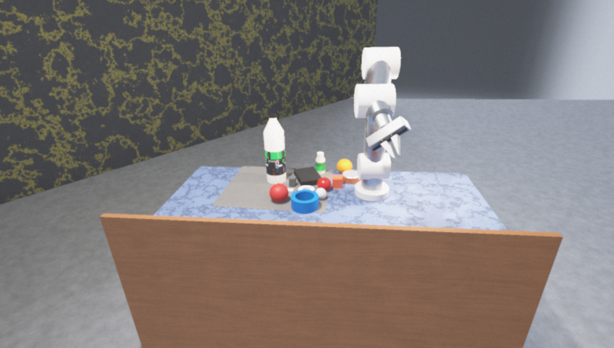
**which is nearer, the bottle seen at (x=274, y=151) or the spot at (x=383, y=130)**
The closer one is the spot at (x=383, y=130).

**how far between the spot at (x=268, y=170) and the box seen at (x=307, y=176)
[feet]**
Roughly 0.6 ft.

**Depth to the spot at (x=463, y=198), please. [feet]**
About 4.6 ft from the camera.

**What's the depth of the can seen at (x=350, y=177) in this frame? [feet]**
Approximately 5.0 ft.

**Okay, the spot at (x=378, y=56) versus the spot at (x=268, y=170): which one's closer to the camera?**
The nearer one is the spot at (x=378, y=56).

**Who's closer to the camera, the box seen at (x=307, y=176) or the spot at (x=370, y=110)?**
Looks like the spot at (x=370, y=110).

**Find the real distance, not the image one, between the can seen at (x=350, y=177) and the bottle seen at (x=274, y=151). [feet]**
They're about 1.2 ft apart.

